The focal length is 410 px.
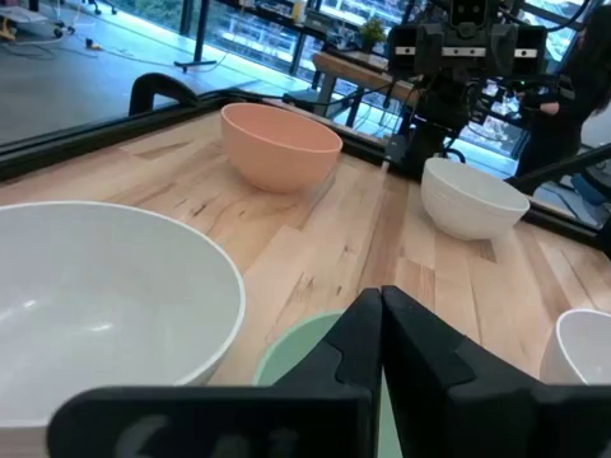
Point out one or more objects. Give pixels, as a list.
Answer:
- green bowl (285, 351)

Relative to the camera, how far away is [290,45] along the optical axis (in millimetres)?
3863

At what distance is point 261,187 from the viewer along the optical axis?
502 mm

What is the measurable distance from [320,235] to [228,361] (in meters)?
0.208

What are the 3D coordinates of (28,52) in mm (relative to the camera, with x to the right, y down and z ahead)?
(-2069, -1323, 3262)

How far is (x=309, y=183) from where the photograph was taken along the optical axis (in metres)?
0.499

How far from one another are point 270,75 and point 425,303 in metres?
3.926

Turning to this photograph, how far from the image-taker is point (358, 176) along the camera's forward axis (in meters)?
0.653

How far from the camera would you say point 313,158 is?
0.466 m

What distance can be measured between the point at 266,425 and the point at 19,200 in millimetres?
406

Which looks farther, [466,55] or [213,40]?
[213,40]

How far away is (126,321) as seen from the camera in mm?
279

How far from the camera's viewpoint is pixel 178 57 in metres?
4.053

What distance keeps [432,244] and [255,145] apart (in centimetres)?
24.9

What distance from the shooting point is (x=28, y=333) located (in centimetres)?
25.3

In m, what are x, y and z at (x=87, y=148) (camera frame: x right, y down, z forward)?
(-0.236, -0.088, 0.468)

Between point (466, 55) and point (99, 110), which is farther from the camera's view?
point (99, 110)

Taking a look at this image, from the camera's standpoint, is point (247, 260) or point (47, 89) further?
point (47, 89)
